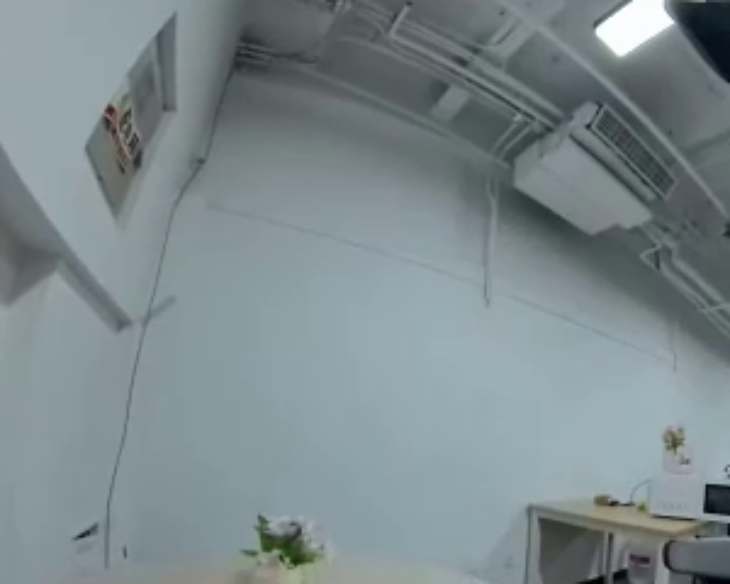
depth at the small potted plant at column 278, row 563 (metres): 0.6
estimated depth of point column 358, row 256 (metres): 2.1
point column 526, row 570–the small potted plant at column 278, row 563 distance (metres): 2.1
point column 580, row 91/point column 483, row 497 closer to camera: point column 483, row 497
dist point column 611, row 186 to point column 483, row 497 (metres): 2.2
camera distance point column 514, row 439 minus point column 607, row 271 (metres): -0.8
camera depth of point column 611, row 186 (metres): 2.2
